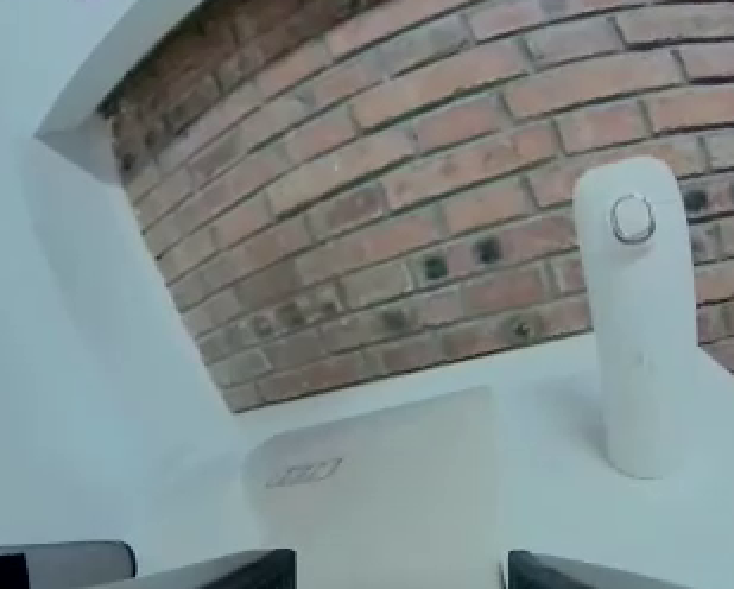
1. Going by depth from the camera, is the point at [184, 352] the nearer one relative to the point at [238, 564]?
[A] Yes [B] No
[B] No
2. What is the depth value of the point at [81, 385]?
[A] 54.0 cm [B] 88.6 cm
[A] 54.0 cm
3. closer one? the point at [390, 283] / the point at [678, 336]
[A] the point at [390, 283] [B] the point at [678, 336]
[B] the point at [678, 336]
4. For this image, determine the depth of the point at [290, 217].
[A] 39.9 cm [B] 60.8 cm [C] 141.4 cm [D] 92.7 cm
[B] 60.8 cm
5. Guess how far the point at [426, 222] is from the lens.
[A] 91.7 cm [B] 18.4 cm [C] 31.4 cm [D] 53.7 cm
[D] 53.7 cm
